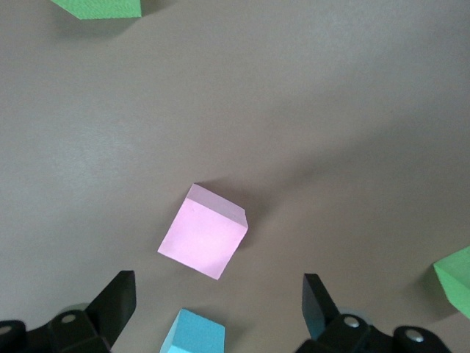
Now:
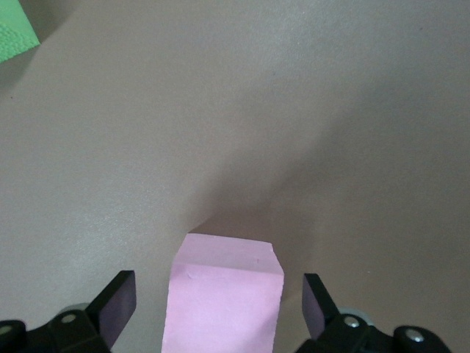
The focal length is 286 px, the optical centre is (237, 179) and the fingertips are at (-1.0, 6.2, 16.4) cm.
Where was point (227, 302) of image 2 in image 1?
[209, 232]
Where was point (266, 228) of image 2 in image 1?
[245, 199]
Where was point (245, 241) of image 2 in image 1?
[229, 202]
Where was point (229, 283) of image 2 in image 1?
[215, 222]
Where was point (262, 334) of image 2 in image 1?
[222, 257]
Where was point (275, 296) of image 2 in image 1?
[238, 239]
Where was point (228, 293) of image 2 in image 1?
[212, 227]
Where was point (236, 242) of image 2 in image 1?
[223, 200]
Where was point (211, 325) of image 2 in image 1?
[195, 242]
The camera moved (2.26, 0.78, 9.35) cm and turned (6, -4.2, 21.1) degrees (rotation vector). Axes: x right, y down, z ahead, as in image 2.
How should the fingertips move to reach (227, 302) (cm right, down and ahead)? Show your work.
Match in image 1: (209, 232)
Lens distortion: small
Without the rotation = (209, 232) rotated by (-6, 4.2, -21.1) degrees = (256, 266)
Parallax in y = 266 - 302 = -36 px
Pixels from centre = 266 - 179 = 87 px
Depth = (focal length * move down - pixels from centre * move ahead) / parallax = (286 * 0.78 - 87 * 9.35) / (-36) = (223.08 - 813.45) / (-36) = -590.37 / (-36) = 16.4 cm
Right of the camera = (x - centre x) * depth / focal length = (227 - 237) * 16.4 / 286 = -0.6 cm
Down from the camera = (y - centre y) * depth / focal length = (302 - 179) * 16.4 / 286 = 7.1 cm
Offset = (right, down, depth) - fingertips = (-0.6, 7.1, 16.4) - (-1.0, 6.2, 16.4) = (0.4, 0.9, 0.0) cm
Between the fingers? yes
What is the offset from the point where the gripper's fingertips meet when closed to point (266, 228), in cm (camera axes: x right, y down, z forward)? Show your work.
Match in image 1: (245, 199)
Lens distortion: small
Without the rotation = (245, 199) rotated by (-6, 4.2, -21.1) degrees = (278, 221)
Parallax in x = 278 - 266 = 12 px
Pixels from centre = 278 - 237 = 41 px
Depth = (focal length * move right - pixels from centre * move ahead) / parallax = (286 * 2.26 - 41 * 9.35) / 12 = (646.36 - 383.35) / 12 = 263.01 / 12 = 21.9 cm
Right of the camera = (x - centre x) * depth / focal length = (266 - 237) * 21.9 / 286 = 2.2 cm
Down from the camera = (y - centre y) * depth / focal length = (228 - 179) * 21.9 / 286 = 3.8 cm
Offset = (right, down, depth) - fingertips = (2.2, 3.8, 21.9) - (-1.0, 6.2, 16.4) = (3.2, -2.4, 5.5) cm
Between the fingers? no
